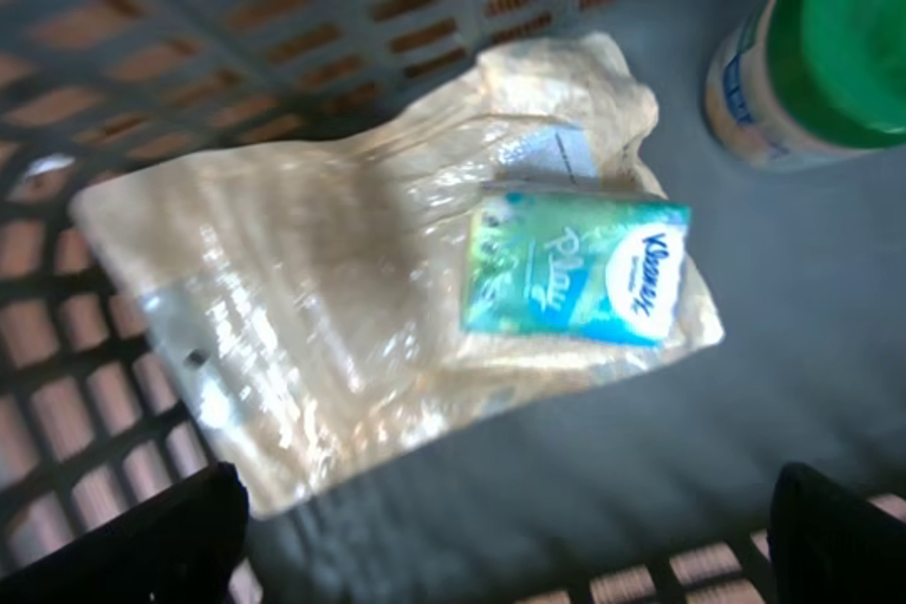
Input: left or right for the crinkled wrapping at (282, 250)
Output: left
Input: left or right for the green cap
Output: right
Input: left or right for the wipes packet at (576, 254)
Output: right
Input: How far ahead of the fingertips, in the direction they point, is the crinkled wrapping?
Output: 5.5 inches
